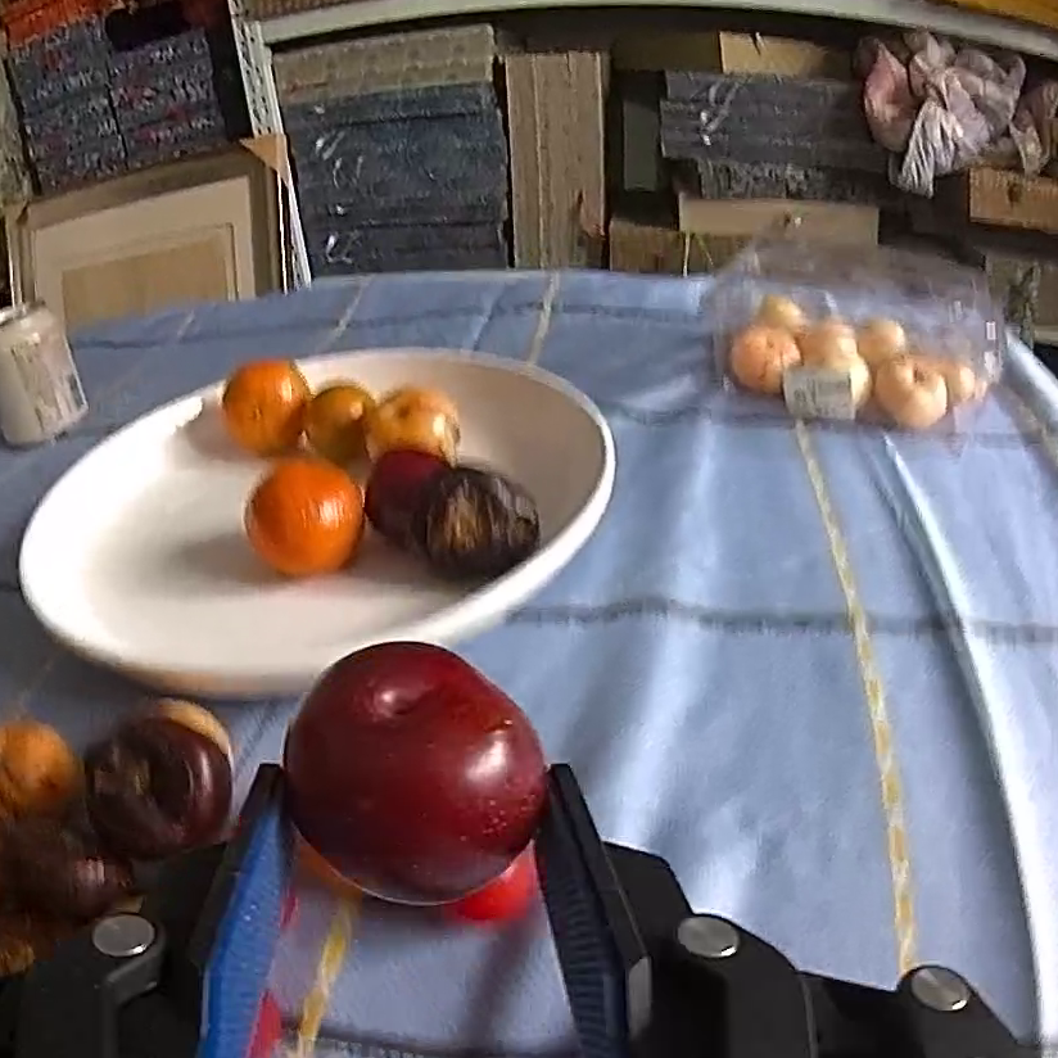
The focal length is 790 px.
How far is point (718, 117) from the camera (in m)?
1.036
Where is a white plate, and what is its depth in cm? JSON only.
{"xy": [141, 573], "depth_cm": 33.6}
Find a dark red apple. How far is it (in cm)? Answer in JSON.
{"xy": [412, 769], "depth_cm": 10.3}
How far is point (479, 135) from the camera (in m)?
1.184
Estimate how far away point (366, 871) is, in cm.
10.8
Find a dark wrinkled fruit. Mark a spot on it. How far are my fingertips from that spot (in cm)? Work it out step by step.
Where the fingertips would meet: pixel (418, 810), depth ≈ 12.9 cm
Dark wrinkled fruit: pixel (476, 520), depth ≈ 28.2 cm
Ahead = object depth − fingertip depth = 28.2 − 12.9 = 15.3 cm
Right of the fingertips ≈ 2.2 cm
Down from the fingertips ≈ -6.2 cm
Total distance = √(ahead² + right² + down²) = √(15.3² + 2.2² + (-6.2)²) = 16.7 cm
